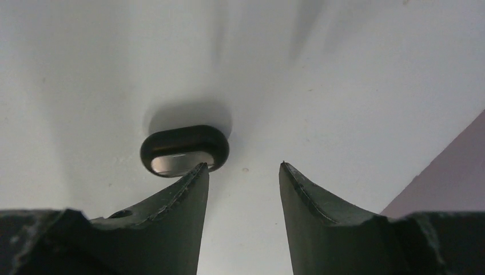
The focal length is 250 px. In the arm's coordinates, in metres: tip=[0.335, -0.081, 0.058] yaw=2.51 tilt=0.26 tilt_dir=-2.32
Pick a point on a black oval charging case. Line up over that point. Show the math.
Black oval charging case: at (175, 149)
Where the gripper would land: (242, 125)
Gap right in the picture ≈ -0.047 m
Gap up in the picture ≈ -0.006 m
Picture right, in the arm's axes = (cos(yaw), sin(yaw)) = (cos(2.51), sin(2.51)) = (-0.807, 0.590)
Picture up, in the arm's axes = (-sin(yaw), cos(yaw)) = (-0.590, -0.807)
Move = gap right × picture right + gap up × picture up = -0.047 × (-0.807, 0.590) + (-0.006) × (-0.590, -0.807) = (0.041, -0.023) m
Target = tip + move = (0.335, -0.081) + (0.041, -0.023) = (0.376, -0.104) m
Distance to move = √(0.041² + (-0.023)²) = 0.047 m
Already lined up (within 0.02 m)? 0.047 ≥ 0.02, so no
